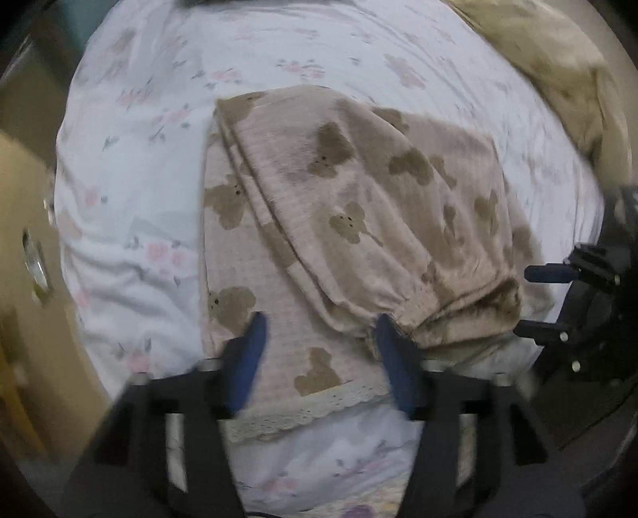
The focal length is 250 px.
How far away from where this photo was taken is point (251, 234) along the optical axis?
7.28 inches

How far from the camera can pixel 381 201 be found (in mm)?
193

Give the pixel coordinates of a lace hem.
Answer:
(303, 407)

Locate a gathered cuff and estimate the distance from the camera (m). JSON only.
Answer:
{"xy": [431, 315], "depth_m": 0.170}

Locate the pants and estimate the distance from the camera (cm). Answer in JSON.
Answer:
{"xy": [359, 191], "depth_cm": 19.3}

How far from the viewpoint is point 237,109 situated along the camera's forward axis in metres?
0.191

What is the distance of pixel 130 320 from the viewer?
0.144 metres

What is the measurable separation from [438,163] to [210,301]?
245mm

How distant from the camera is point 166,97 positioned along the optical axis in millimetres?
191

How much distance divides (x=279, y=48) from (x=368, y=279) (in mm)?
308

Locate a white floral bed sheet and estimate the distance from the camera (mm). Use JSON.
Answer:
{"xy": [152, 167], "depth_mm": 176}

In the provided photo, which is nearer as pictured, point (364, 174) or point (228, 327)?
point (228, 327)

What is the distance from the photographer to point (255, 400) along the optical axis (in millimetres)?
161

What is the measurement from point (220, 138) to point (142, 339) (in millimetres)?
184

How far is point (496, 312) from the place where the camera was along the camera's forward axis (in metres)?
0.186

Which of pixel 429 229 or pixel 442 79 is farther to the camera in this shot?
pixel 442 79

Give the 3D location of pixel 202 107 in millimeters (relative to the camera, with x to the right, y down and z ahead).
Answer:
(-121, -154, 198)

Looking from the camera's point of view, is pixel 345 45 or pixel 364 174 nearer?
pixel 364 174

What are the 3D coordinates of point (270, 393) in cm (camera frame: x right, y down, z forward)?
(-3.8, 10.5, 16.5)

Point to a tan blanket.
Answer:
(558, 68)

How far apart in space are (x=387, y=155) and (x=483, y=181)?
0.445 ft

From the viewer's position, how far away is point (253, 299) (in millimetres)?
175
